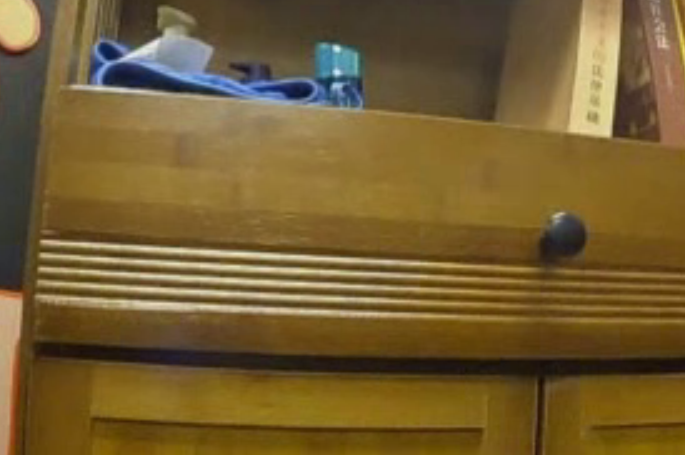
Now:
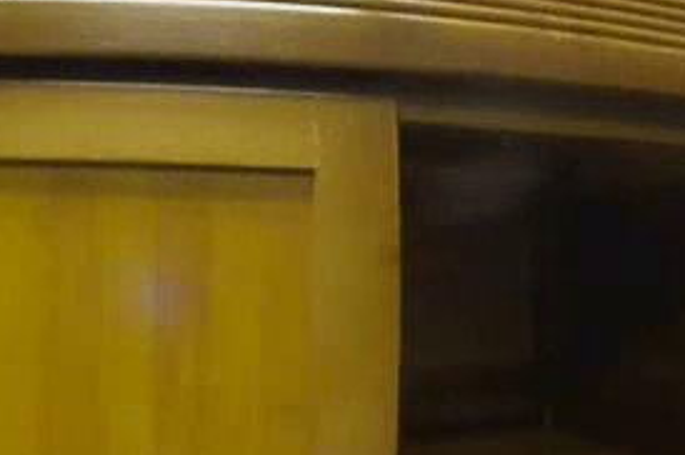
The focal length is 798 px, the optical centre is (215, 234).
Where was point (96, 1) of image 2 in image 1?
[349, 315]
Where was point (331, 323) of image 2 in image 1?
out of view
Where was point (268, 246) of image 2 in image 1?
out of view
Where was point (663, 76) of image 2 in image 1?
out of view
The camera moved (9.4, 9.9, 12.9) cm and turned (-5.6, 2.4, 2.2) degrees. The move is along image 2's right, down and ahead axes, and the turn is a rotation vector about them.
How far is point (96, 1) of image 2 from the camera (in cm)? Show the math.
Same point in image 1: (349, 315)
Lens distortion: too large to triangulate
Estimated depth: about 27.0 cm
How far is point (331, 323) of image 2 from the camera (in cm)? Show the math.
Same point in image 1: out of view, so can't triangulate
Estimated depth: about 28.8 cm
